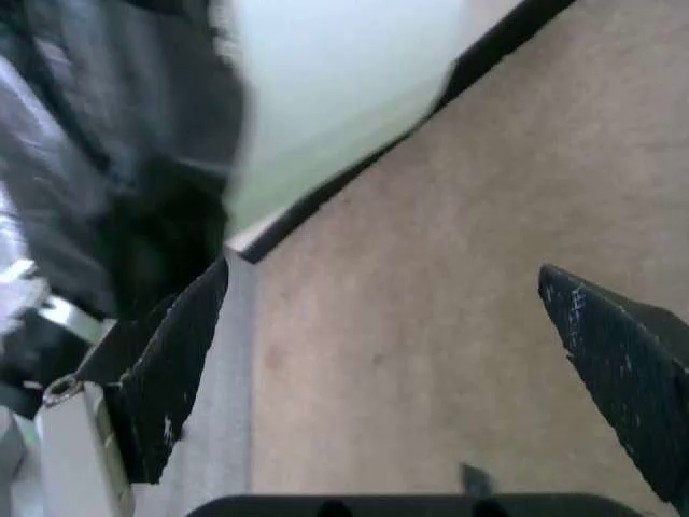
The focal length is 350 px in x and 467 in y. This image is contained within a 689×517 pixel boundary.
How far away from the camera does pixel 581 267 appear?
17.10 inches

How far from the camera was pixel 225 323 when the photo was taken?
1009 mm
